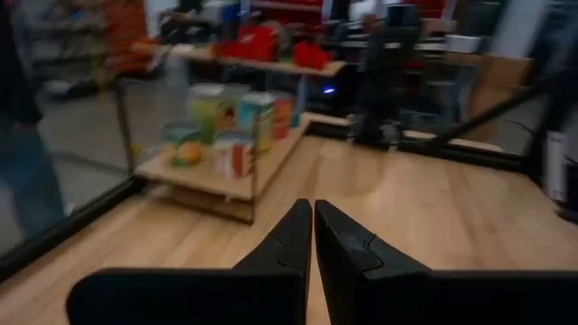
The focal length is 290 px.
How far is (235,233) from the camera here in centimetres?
40.8

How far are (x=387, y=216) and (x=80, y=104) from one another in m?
3.961

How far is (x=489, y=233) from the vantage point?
46.4 centimetres

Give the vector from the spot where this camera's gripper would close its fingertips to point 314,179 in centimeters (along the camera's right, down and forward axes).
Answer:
(3.6, 0.8, 46.0)

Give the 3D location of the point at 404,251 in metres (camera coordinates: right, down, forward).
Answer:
(0.159, 0.121, 0.408)

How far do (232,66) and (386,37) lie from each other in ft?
6.980

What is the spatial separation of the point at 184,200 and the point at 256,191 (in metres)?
0.117

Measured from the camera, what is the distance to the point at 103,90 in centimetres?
383.0

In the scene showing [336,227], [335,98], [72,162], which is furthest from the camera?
[335,98]

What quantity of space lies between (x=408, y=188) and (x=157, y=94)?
4.090m

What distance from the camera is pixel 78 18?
11.248 feet

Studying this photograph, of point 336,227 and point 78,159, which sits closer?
point 336,227

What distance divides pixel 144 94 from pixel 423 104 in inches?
135.48

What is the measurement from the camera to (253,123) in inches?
19.59

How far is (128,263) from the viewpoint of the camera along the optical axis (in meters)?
0.343

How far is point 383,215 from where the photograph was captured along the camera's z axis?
0.483 m

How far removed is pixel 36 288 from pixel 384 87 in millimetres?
678

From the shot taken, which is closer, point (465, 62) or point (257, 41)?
point (465, 62)

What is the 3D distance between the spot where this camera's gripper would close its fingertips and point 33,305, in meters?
0.339

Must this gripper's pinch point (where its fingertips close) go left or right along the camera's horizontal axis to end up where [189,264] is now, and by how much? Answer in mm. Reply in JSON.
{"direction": "left", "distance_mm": 133}

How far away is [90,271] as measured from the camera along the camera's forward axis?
0.328 m

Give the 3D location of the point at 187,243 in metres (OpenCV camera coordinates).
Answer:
(-0.136, 0.103, 0.383)

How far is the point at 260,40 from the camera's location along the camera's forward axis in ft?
7.536

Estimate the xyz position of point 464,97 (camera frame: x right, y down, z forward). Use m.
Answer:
(1.341, -0.526, 2.237)

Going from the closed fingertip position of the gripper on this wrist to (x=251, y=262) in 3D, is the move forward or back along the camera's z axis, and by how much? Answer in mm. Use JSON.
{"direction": "back", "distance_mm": 48}

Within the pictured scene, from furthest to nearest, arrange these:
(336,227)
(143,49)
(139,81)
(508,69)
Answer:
1. (139,81)
2. (508,69)
3. (143,49)
4. (336,227)

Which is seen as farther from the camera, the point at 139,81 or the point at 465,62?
the point at 139,81
